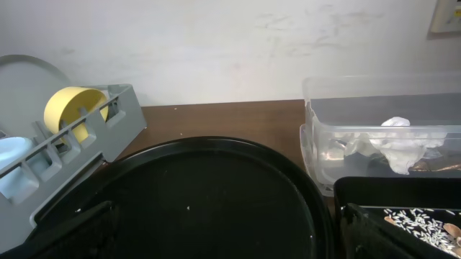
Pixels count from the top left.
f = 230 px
- gripper to the yellow bowl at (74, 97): go left or go right?
- Left
- In the direction the gripper is pointing, how far off is the yellow bowl? (in m) Round it.
- Roughly 0.32 metres
